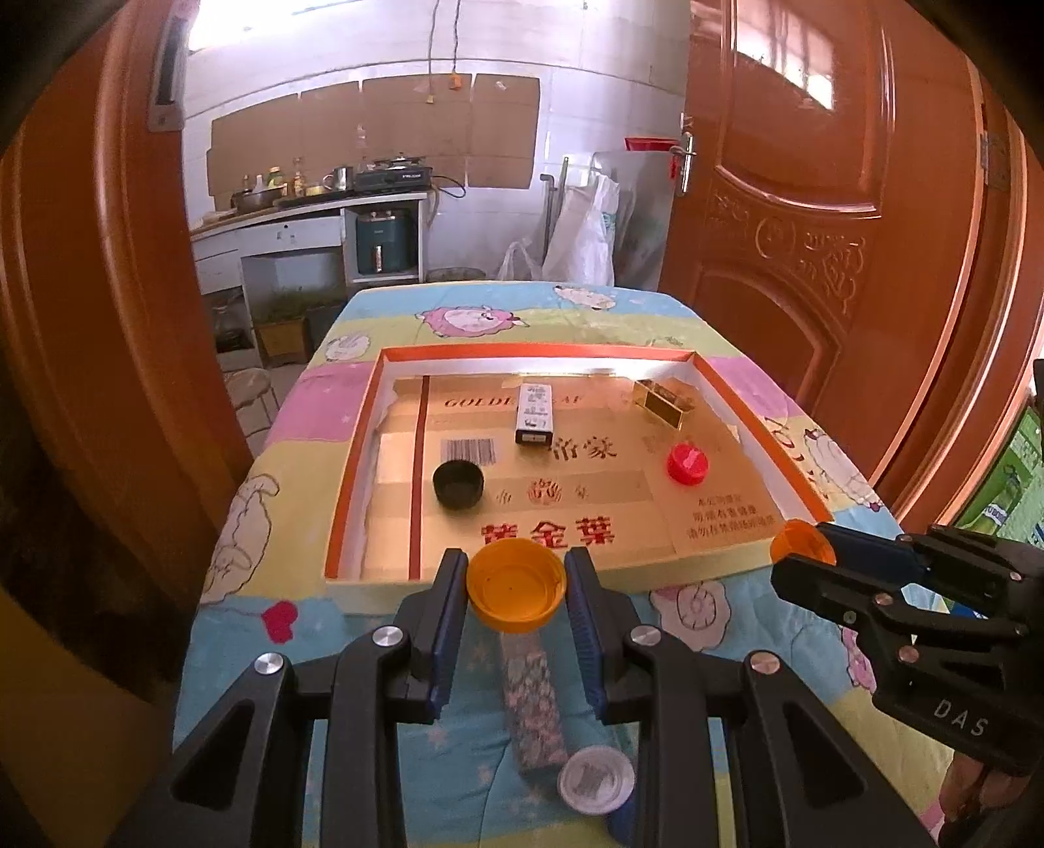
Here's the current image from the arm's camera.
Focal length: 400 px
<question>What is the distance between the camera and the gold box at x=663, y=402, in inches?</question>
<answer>11.9 inches.</answer>
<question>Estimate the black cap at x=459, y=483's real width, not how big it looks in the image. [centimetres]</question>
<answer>3.0 centimetres.</answer>
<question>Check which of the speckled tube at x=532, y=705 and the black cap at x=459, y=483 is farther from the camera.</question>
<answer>The black cap.</answer>
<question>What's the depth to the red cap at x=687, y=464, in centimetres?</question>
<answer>25.3 centimetres.</answer>
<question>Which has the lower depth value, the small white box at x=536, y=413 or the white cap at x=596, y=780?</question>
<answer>The white cap.</answer>
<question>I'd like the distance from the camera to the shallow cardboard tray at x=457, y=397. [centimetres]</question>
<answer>32.1 centimetres.</answer>
